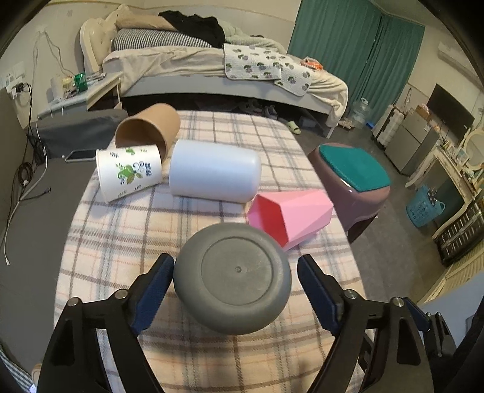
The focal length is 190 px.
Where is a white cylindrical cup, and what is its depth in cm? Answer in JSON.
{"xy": [204, 169], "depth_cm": 19.8}
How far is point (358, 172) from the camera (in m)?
0.45
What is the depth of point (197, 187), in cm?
21.0
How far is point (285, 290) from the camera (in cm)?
9.2
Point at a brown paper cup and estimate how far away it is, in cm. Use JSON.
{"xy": [157, 125], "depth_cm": 21.2}
